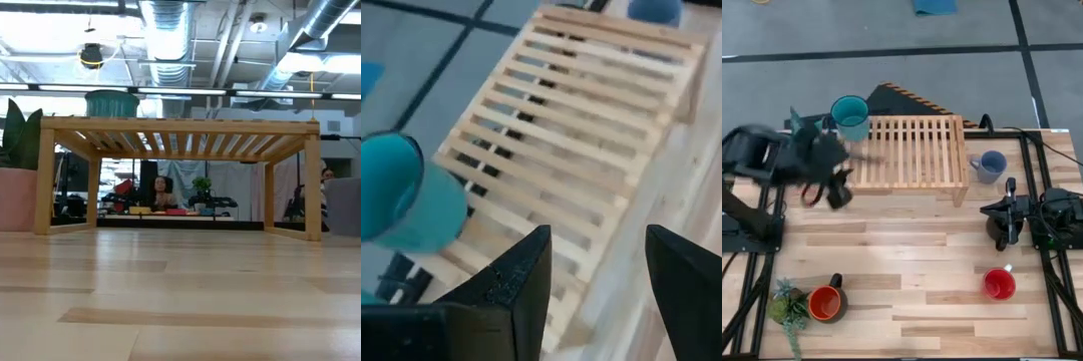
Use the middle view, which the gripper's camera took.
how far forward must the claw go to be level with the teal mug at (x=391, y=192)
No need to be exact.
22 cm

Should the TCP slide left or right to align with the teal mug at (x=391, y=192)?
Left

